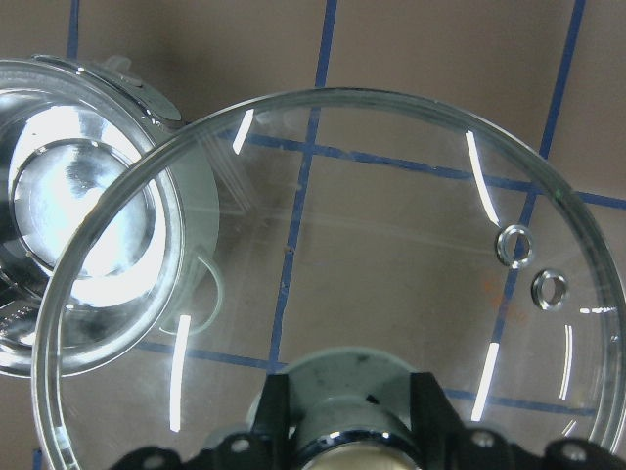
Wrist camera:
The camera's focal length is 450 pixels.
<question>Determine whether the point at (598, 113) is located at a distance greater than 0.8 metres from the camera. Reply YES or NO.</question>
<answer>NO</answer>
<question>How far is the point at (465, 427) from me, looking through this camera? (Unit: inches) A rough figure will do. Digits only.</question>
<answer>5</answer>
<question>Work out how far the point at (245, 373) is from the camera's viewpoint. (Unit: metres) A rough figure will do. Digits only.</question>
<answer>0.47</answer>
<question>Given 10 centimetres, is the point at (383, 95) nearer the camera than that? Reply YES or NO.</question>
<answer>NO</answer>
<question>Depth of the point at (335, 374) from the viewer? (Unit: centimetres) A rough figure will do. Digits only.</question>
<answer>15</answer>
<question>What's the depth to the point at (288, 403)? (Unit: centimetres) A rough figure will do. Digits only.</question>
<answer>14</answer>
